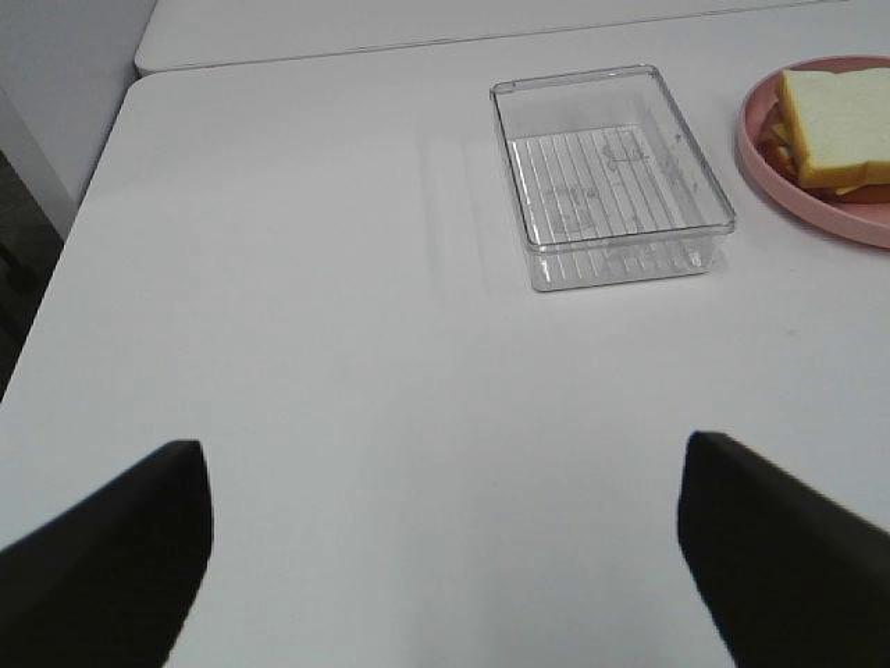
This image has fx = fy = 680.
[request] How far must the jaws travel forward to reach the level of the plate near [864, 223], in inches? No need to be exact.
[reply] It's 13 in.
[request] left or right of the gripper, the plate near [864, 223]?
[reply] Right for the plate near [864, 223].
